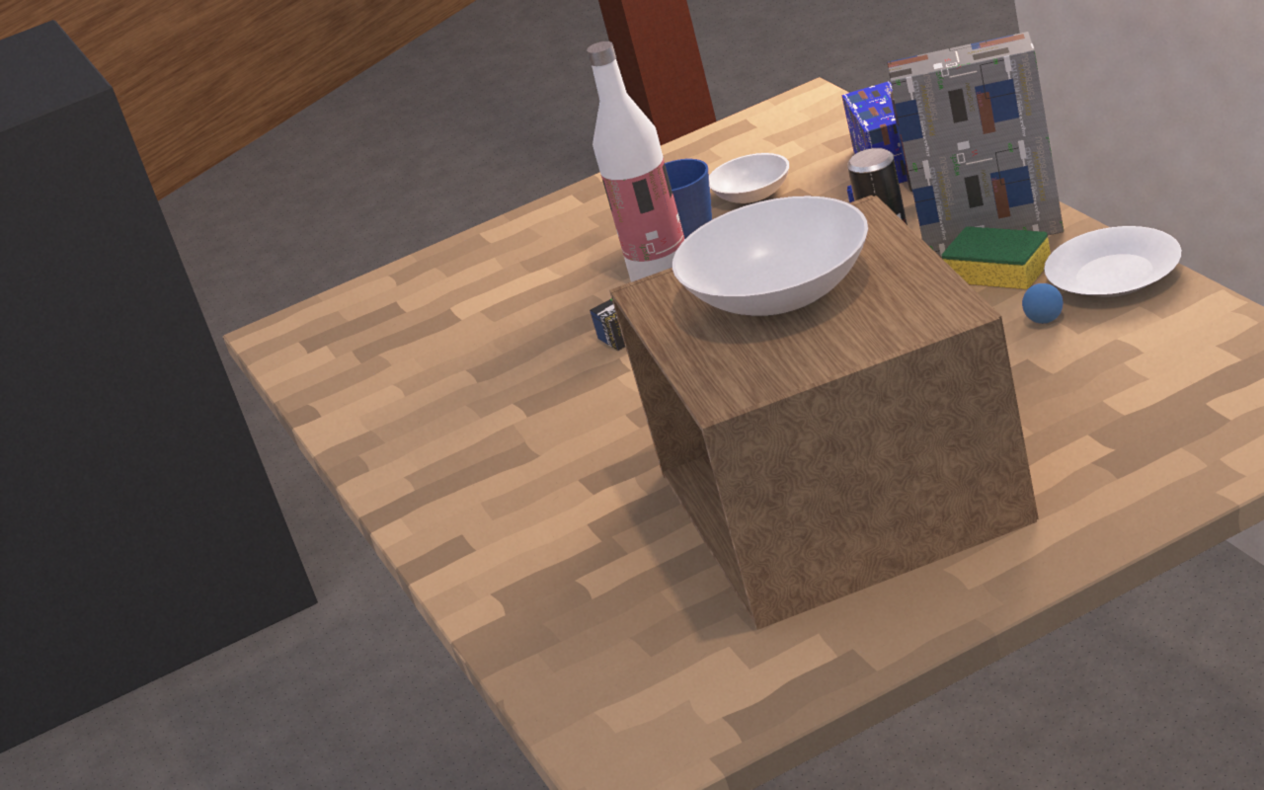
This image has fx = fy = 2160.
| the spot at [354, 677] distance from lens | 11.3 ft |
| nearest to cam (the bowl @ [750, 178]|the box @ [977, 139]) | the box |
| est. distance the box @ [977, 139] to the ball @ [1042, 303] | 0.8 ft |
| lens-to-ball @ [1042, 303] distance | 7.5 ft |
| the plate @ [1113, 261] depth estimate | 7.8 ft |
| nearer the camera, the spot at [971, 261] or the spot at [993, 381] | the spot at [993, 381] |
